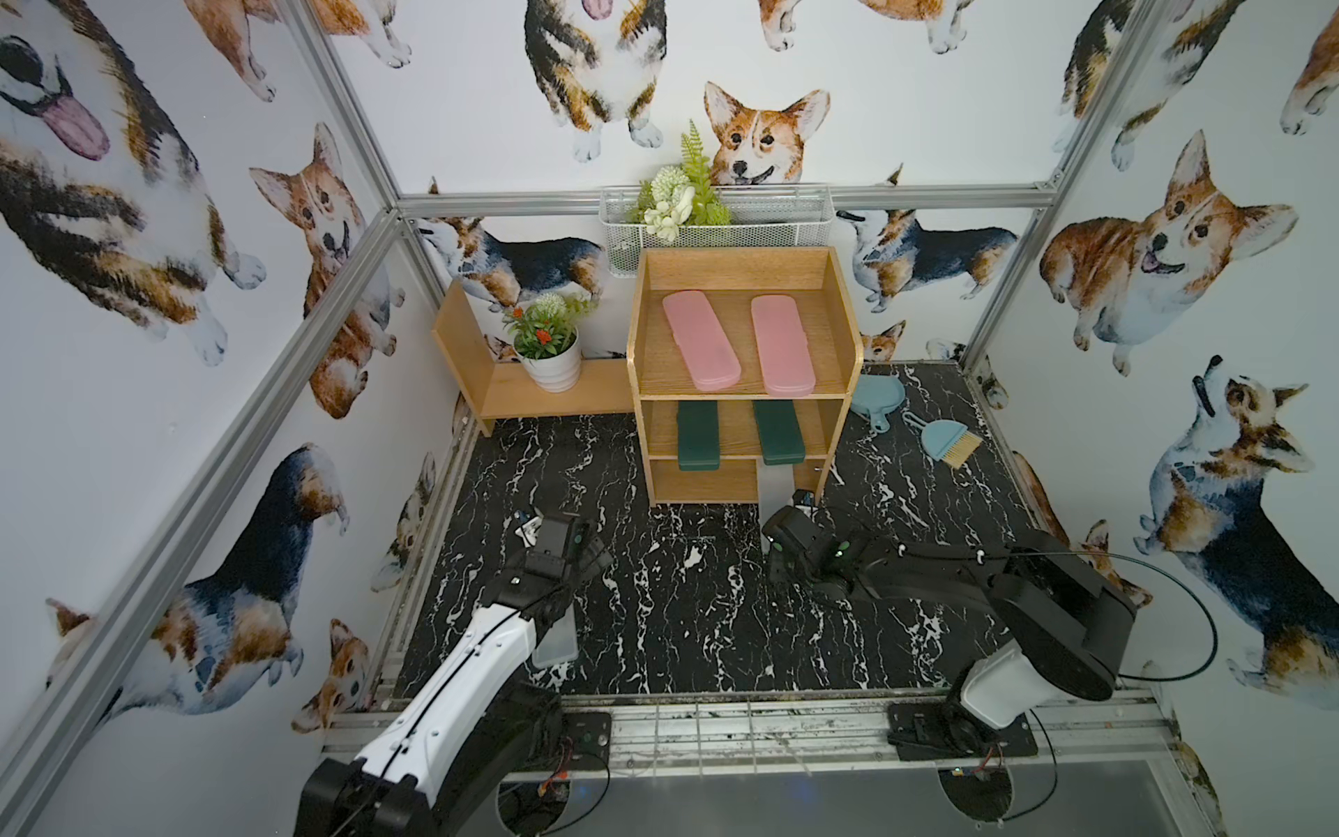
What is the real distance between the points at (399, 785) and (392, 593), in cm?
62.7
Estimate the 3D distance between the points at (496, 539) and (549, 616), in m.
0.431
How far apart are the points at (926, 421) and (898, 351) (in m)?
0.210
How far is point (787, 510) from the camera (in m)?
0.728
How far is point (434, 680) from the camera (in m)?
0.486
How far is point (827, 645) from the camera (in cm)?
84.2
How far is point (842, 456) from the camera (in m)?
1.085
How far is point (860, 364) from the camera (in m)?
0.712
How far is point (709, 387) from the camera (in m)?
0.766
